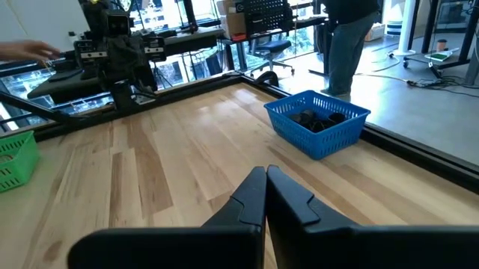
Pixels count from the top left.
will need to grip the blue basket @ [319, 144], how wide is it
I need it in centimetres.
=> 16.6
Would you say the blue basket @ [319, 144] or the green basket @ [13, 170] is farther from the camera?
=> green basket
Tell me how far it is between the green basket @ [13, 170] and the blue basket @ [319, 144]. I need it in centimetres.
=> 52.7
